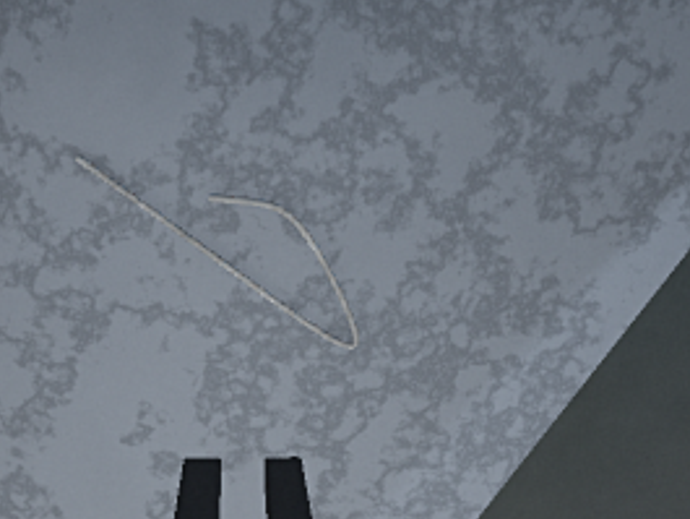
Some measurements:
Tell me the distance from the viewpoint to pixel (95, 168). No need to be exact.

31 cm

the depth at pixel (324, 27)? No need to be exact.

33 cm

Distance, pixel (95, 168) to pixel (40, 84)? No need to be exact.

6 cm

